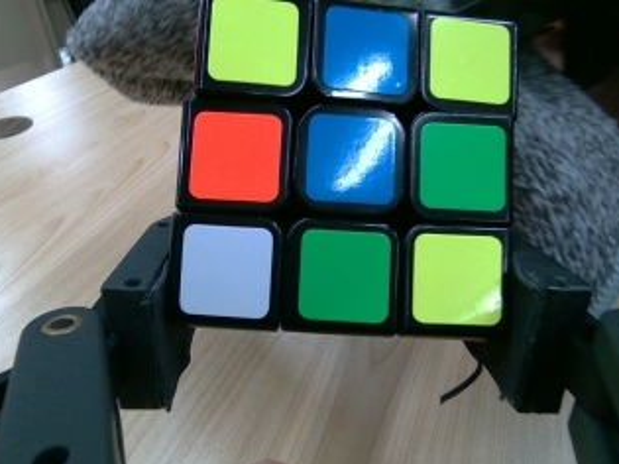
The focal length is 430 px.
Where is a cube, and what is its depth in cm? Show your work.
Location: (348, 164)
Endpoints: (299, 161), (403, 161)
Size in pixels = 403 - 299 = 104 px
Physical size ≈ 2.0 cm
Depth = focal length * physical size / size in pixels = 430 * 2.0 / 104 = 8.3 cm
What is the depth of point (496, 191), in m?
0.08
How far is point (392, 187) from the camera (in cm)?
8.0
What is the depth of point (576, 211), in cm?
12.1
